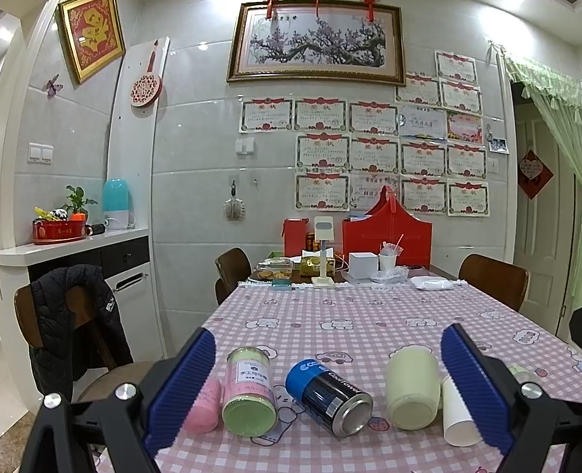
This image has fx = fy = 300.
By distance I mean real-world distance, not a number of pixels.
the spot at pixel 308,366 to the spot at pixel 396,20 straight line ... 1.9 m
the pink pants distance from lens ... Pink pants not found
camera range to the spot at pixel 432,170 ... 1.4 m
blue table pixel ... Not in this picture
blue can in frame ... Yes
